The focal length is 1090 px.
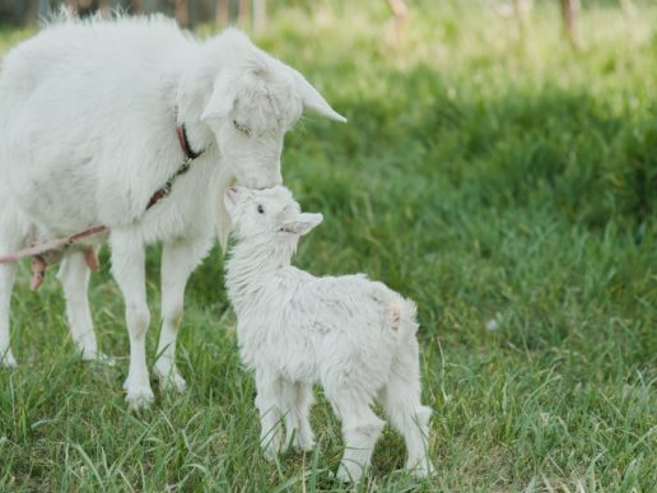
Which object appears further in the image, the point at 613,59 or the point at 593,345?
the point at 613,59

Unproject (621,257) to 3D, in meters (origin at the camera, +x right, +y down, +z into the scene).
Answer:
(1.40, 0.05, 5.17)

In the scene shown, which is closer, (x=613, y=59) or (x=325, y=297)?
(x=325, y=297)

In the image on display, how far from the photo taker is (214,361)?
4.16 metres

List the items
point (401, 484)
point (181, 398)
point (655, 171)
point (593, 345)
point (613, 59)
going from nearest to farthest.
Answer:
point (401, 484), point (181, 398), point (593, 345), point (655, 171), point (613, 59)

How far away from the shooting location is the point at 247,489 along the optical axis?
321 cm

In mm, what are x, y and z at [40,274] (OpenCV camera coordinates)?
(-1212, 118, 4566)

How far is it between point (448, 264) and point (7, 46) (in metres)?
6.25

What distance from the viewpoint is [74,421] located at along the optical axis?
12.0ft

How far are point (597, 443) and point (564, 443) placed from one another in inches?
4.3

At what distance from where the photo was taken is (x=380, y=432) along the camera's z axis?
3.18 meters

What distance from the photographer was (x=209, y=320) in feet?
15.8

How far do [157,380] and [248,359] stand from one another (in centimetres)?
94

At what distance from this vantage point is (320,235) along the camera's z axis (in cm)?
578

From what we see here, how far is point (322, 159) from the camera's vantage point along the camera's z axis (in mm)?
6660

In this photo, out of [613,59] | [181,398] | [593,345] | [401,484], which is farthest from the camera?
[613,59]

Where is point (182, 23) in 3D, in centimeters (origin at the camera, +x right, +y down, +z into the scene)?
(-154, -235, 1147)

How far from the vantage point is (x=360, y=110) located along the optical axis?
753cm

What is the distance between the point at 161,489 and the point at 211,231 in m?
1.20

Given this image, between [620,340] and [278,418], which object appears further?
[620,340]

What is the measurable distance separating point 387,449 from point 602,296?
6.04 ft

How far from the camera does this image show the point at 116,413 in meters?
3.85

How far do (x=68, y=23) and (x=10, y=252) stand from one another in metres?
1.00
